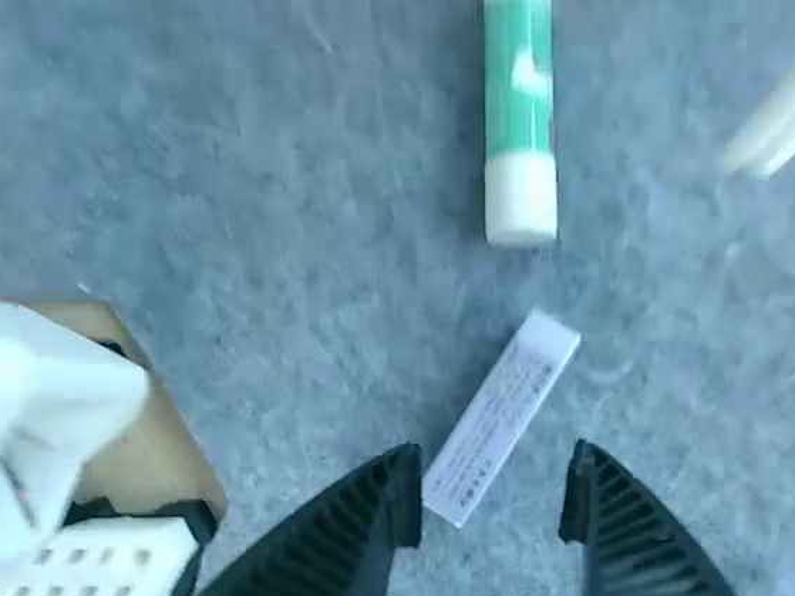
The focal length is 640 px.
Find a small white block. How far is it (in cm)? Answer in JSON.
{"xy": [501, 418], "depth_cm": 16.9}
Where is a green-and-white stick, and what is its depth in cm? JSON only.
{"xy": [521, 84], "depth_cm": 17.8}
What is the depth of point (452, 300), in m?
0.188
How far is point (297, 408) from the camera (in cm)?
18.5
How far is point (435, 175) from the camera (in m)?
0.193
